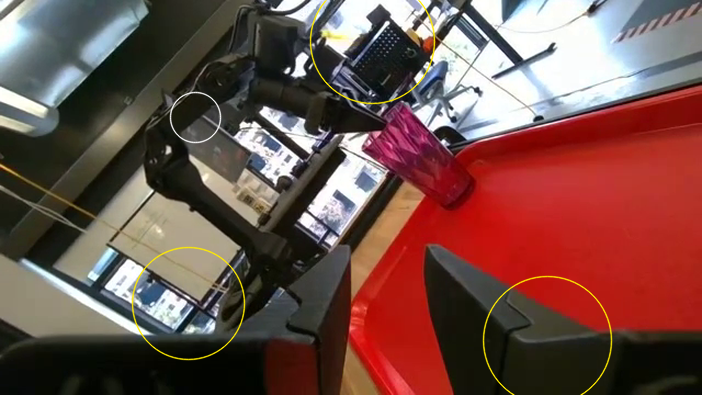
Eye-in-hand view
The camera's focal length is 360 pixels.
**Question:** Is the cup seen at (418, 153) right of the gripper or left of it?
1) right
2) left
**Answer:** 1)

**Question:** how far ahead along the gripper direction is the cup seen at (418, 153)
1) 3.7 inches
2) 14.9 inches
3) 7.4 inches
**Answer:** 2)

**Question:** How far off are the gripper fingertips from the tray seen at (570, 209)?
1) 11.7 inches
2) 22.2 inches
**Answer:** 1)

